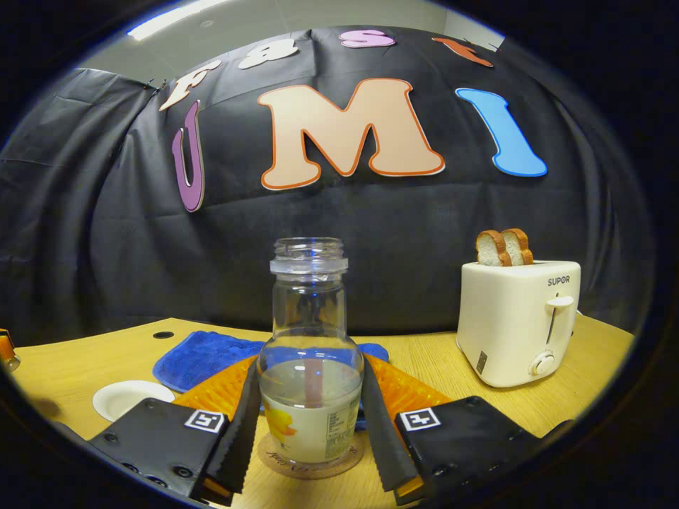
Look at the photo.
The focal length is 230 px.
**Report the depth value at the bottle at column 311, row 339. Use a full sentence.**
The z-distance from the camera to the bottle at column 311, row 339 is 10.3 centimeters.

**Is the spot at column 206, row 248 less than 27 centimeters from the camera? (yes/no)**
No.

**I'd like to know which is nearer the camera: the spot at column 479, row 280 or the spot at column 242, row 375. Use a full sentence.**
Checking the spot at column 479, row 280 against the spot at column 242, row 375, the one with less depth is the spot at column 242, row 375.

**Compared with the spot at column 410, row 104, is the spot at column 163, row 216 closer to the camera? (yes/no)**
No.

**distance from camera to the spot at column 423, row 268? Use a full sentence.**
The distance from the camera to the spot at column 423, row 268 is 41.1 centimeters.

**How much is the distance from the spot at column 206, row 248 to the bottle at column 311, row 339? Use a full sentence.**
The distance from the spot at column 206, row 248 to the bottle at column 311, row 339 is 50.9 centimeters.

